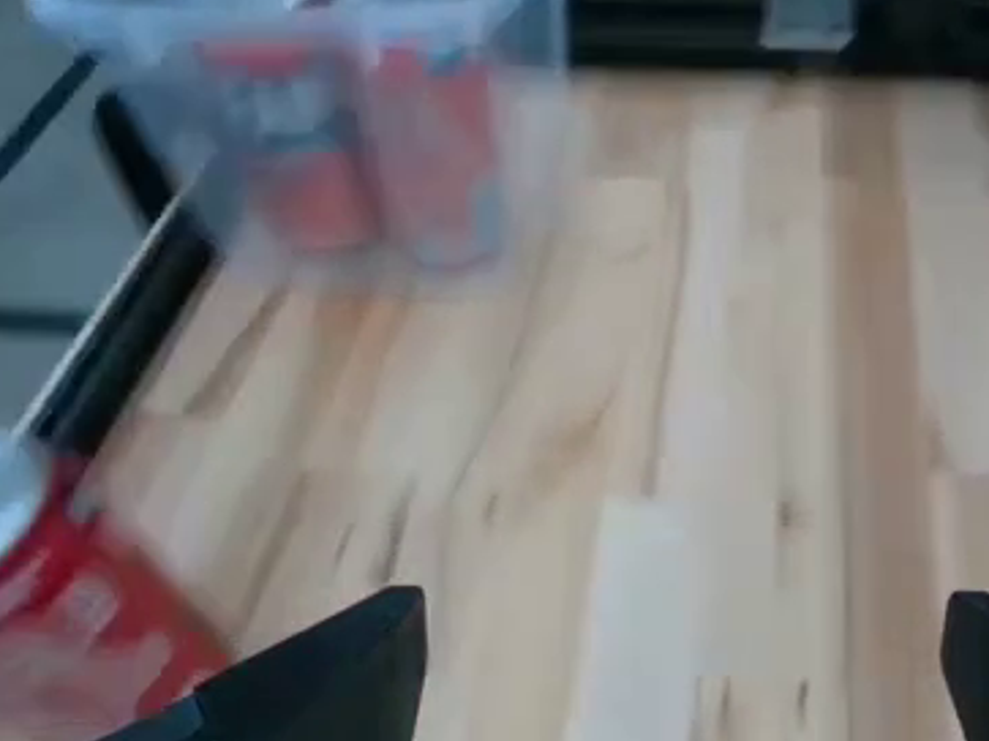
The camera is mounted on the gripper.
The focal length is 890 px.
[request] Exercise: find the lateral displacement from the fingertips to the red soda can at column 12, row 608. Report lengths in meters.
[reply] 0.158 meters left
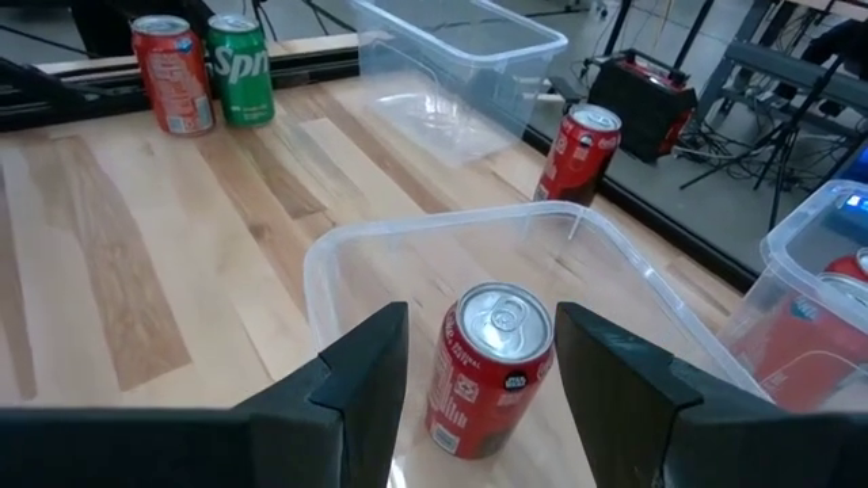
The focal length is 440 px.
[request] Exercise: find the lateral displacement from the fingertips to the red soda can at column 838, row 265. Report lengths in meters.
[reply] 0.291 meters right
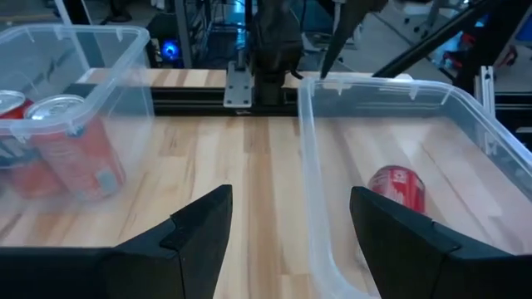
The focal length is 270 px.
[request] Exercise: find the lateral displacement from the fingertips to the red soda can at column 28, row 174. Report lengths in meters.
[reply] 0.279 meters left
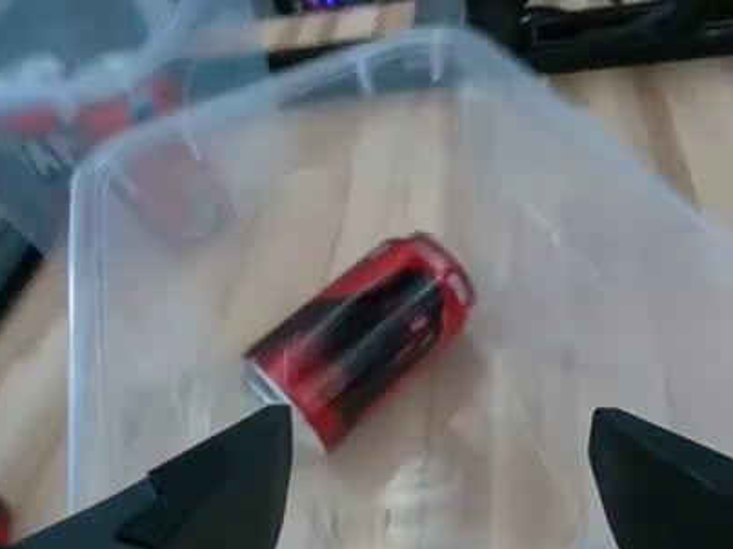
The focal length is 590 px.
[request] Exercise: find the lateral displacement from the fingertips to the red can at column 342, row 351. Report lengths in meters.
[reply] 0.033 meters left
